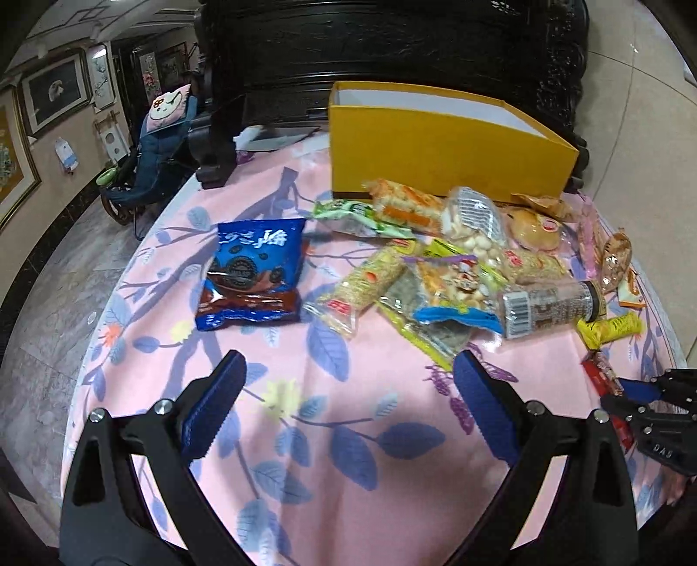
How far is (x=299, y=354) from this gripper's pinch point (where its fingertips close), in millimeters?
74

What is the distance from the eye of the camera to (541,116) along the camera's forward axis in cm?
39.1

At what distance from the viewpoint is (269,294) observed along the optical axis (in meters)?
0.209

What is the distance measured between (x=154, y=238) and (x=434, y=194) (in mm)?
344

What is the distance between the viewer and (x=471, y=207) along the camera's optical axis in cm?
23.6

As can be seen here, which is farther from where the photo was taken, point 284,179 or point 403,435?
point 284,179

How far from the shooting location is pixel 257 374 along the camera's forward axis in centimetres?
18.0

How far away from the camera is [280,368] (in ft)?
0.602

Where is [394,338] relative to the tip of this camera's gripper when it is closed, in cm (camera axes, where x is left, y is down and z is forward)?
(-3.5, 1.3, 6.8)

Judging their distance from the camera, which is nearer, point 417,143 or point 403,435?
point 403,435

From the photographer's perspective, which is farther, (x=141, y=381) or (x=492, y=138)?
(x=492, y=138)

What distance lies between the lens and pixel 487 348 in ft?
0.620

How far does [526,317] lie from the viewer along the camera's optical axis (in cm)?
18.0

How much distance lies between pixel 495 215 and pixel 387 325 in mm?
154

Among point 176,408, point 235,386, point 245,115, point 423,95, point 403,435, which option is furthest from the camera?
point 245,115

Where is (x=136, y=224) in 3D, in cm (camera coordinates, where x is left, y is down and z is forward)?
(165.1, -41.1, 157.6)

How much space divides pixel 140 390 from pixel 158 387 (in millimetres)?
20

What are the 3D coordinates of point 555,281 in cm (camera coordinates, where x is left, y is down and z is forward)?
(-19.8, 0.5, 20.0)

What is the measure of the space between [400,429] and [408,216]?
194mm

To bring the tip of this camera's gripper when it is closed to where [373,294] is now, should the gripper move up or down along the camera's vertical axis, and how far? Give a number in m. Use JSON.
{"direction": "up", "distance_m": 0.021}

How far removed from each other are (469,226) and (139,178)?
2.045 meters

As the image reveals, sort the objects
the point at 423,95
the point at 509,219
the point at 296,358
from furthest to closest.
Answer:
the point at 423,95 → the point at 509,219 → the point at 296,358

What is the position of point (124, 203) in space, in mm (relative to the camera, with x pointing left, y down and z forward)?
(1381, -451, 1173)

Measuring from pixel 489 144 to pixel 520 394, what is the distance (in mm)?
250

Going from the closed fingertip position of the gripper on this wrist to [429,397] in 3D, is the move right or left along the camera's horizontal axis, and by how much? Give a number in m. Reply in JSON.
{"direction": "right", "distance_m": 0.057}

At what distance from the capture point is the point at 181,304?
21.8 centimetres

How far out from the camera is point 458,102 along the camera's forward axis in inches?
15.06
